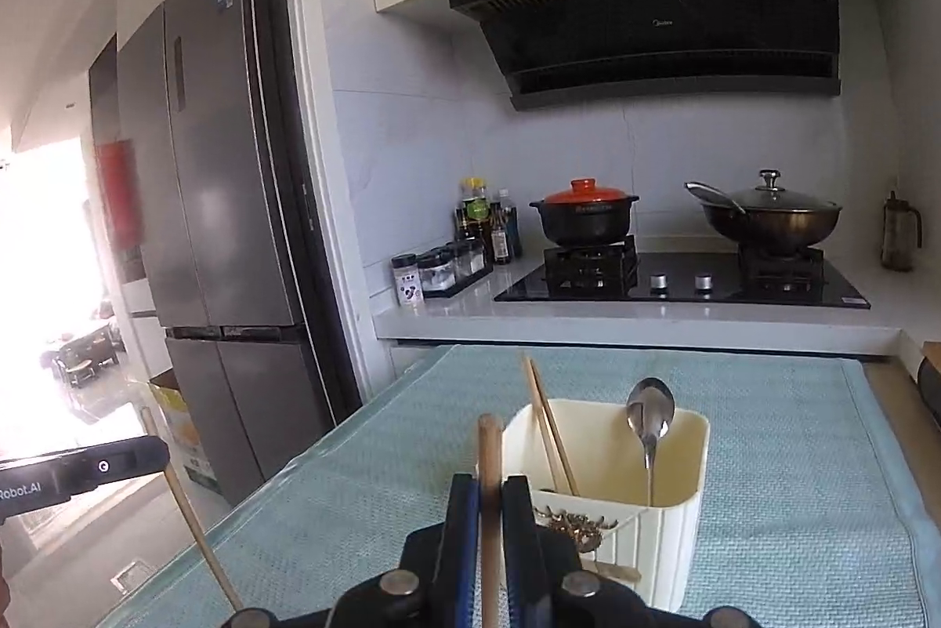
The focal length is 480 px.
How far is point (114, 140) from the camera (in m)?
1.218
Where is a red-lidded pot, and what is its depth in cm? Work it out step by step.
Pixel: (588, 215)
Edges: (538, 212), (630, 212)
Size in the image = 630 - 538 = 92 px
Real size ≈ 20.4 cm
Depth = focal length · real size / size in the image = 480 · 20.4 / 92 = 106.4 cm
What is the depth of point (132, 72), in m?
1.047
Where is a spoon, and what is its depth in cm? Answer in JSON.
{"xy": [649, 406], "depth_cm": 38.1}
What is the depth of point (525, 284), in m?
1.064
